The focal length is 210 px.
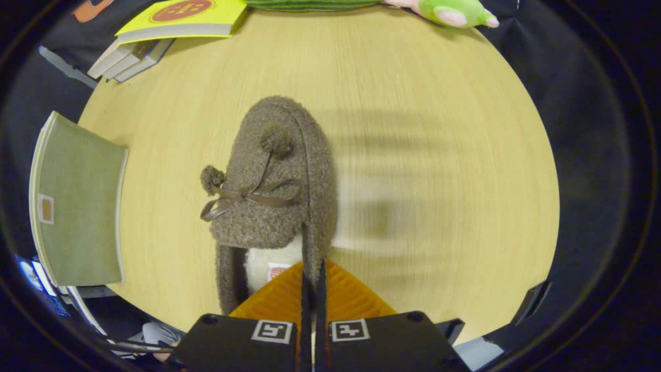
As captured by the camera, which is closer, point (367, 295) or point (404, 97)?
point (367, 295)

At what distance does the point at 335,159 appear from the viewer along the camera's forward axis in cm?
18.5

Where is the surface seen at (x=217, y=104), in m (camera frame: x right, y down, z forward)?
(-0.136, -0.113, 0.213)

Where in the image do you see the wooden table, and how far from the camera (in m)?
(423, 134), 0.183 m

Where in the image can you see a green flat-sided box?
[76,201]

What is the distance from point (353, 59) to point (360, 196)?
185 millimetres

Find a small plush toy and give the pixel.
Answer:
(443, 6)

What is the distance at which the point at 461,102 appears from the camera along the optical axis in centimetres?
18.8

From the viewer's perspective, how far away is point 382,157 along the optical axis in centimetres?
18.2

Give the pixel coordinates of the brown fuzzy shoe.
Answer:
(278, 187)

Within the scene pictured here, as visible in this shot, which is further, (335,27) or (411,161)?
(335,27)

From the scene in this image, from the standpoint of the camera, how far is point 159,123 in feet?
0.725

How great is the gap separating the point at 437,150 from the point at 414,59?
14.5 cm

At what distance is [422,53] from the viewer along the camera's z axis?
0.208 meters

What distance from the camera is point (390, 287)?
0.516 feet

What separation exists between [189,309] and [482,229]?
325 mm

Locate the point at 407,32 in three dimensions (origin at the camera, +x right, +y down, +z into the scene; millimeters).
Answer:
(126, -262, 221)

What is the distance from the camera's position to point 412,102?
19.2cm

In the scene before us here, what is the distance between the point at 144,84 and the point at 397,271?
56.6cm

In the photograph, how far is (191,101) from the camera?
22.1 cm

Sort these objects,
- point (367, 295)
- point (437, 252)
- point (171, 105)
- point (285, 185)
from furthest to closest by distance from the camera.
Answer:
point (171, 105)
point (437, 252)
point (285, 185)
point (367, 295)
